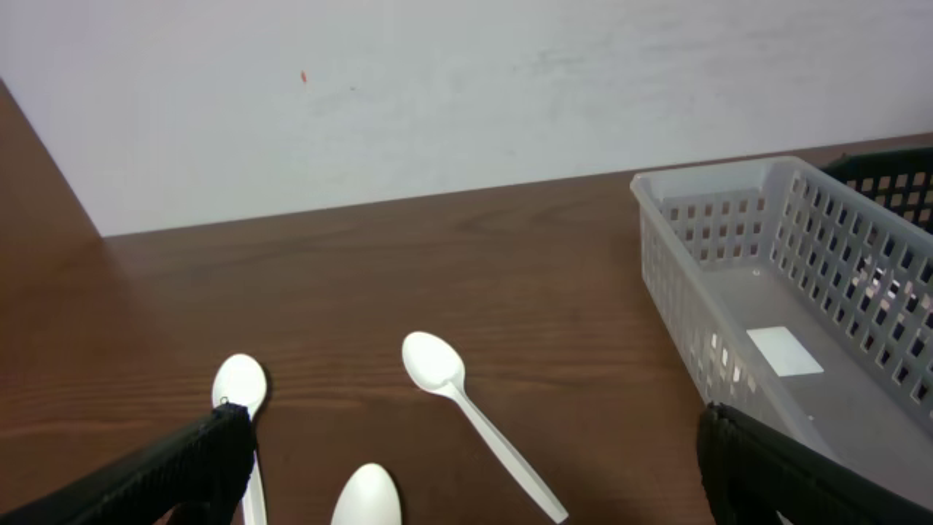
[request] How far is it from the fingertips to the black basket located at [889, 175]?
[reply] I estimate 16.2 inches.
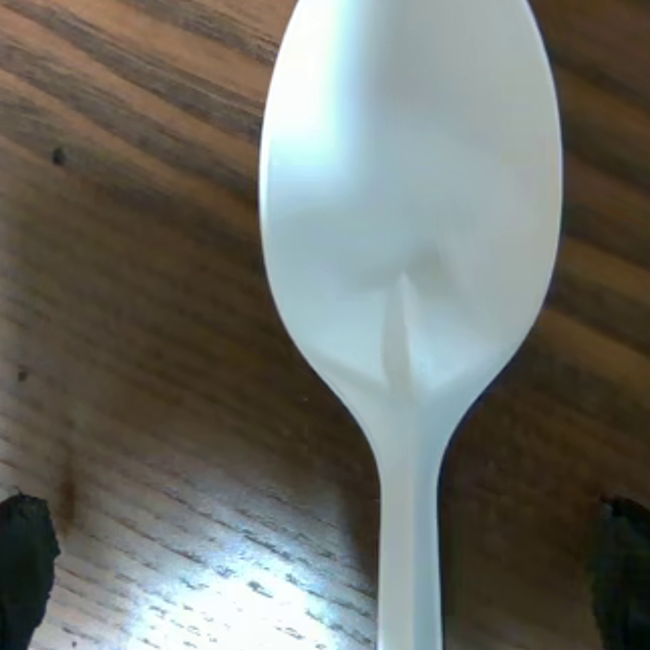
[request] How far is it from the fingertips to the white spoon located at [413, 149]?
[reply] I estimate 2.2 inches.
